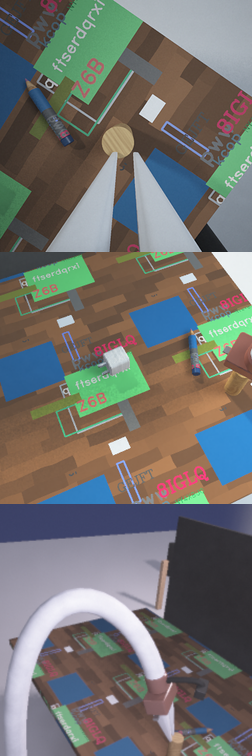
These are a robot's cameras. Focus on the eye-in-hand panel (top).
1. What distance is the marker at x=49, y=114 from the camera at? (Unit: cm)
Maybe 23.5 centimeters.
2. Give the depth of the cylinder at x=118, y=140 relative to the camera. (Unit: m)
Approximately 0.166 meters.
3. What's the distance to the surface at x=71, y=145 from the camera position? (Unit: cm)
Its depth is about 25.5 centimeters.
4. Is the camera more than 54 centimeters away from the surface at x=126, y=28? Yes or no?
no
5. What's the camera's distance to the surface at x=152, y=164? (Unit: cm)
Maybe 25.5 centimeters.
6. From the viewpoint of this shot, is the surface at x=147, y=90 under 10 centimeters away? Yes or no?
no
